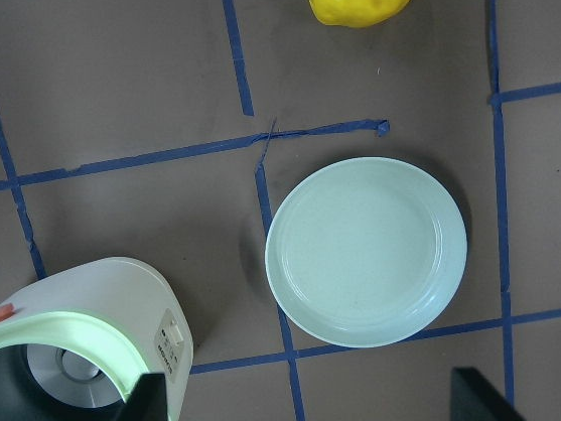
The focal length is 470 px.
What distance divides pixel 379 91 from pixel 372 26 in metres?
0.059

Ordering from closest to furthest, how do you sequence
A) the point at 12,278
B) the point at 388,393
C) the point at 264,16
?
the point at 264,16
the point at 12,278
the point at 388,393

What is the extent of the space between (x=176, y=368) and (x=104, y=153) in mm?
217

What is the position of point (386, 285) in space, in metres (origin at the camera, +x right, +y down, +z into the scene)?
(0.110, 0.078, 0.486)

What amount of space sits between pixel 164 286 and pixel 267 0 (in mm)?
286

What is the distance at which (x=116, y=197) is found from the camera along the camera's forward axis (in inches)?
18.45

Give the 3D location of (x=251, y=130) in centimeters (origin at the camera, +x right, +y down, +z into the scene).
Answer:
(-2.9, -7.8, 45.3)

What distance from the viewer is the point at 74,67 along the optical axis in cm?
43.6

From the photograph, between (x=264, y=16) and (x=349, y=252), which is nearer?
(x=264, y=16)

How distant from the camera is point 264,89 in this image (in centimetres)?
44.4

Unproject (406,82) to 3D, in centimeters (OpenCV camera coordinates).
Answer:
(12.0, -12.2, 44.4)

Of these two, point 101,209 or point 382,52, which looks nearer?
point 382,52

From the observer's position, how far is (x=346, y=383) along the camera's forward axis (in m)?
0.524

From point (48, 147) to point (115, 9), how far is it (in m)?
0.148

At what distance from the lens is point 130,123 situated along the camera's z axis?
0.450m

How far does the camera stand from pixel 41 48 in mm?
431

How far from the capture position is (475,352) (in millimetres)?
517

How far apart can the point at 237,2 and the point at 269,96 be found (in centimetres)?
8.8

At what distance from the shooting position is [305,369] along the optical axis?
1.704 ft

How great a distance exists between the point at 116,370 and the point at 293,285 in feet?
0.672

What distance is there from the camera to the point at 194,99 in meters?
0.445

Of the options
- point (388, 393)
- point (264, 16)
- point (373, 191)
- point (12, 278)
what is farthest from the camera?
point (388, 393)

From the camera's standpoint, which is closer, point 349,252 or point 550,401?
point 349,252
